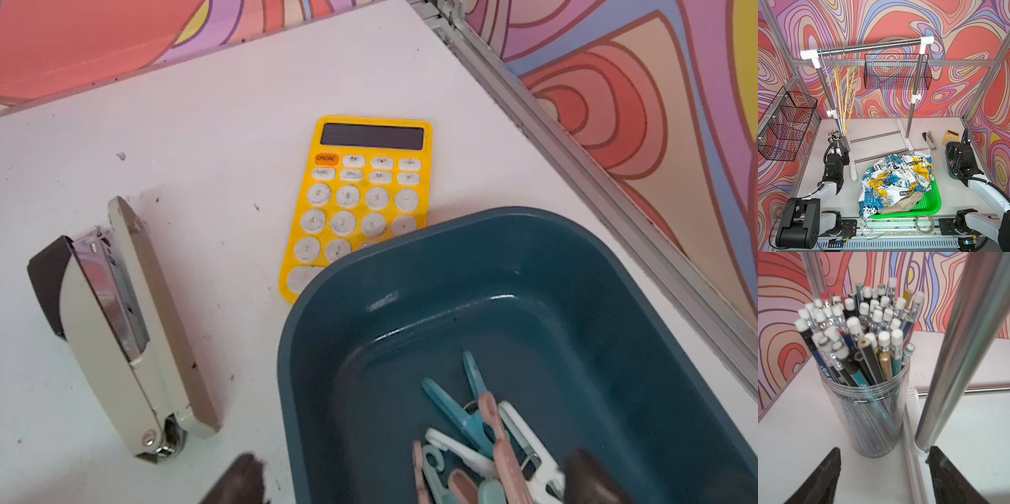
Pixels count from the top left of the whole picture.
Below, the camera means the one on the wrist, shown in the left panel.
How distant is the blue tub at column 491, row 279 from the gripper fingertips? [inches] 7.7 inches
